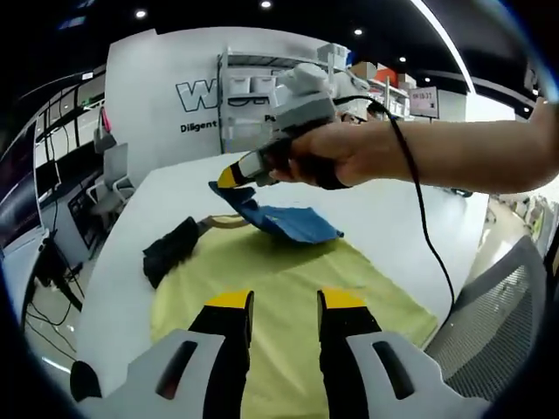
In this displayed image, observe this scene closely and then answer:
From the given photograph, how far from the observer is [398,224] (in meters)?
0.385

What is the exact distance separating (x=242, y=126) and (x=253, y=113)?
81.7cm

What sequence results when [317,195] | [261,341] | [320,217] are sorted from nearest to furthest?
[261,341], [320,217], [317,195]

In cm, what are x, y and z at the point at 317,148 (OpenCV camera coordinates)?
(3.2, -5.9, 17.2)

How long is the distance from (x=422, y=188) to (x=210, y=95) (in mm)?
2709

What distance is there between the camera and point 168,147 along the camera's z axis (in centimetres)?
213.5

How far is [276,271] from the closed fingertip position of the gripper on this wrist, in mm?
160

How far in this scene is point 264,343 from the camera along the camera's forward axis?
0.174m

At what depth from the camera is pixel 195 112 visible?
7.024 ft

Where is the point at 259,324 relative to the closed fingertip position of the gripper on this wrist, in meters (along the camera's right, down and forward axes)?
(-0.028, 0.093, 0.074)

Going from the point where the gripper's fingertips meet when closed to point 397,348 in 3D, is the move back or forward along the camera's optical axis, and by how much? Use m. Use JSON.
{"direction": "back", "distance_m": 0.080}

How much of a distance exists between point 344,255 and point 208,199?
0.402 metres

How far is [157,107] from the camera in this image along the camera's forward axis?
71.28 inches

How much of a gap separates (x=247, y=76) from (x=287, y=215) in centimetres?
216.2

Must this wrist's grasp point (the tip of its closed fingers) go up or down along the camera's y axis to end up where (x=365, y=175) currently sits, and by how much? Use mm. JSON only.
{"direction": "up", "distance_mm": 82}

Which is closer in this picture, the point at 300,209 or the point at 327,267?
the point at 327,267

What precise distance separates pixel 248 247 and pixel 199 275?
104 millimetres

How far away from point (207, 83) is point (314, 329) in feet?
9.519

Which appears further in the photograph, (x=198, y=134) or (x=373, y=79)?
(x=373, y=79)

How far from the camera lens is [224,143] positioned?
2201mm

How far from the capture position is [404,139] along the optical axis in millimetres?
126

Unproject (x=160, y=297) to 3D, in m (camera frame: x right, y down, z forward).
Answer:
(-0.186, 0.133, 0.210)

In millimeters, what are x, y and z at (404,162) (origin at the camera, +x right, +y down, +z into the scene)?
(104, -40, 132)

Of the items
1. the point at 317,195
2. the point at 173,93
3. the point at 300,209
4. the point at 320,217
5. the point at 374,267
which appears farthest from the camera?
the point at 173,93

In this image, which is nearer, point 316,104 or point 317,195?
point 316,104

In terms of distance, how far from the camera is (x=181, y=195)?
1.792 feet

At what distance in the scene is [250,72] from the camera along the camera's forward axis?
2206 mm
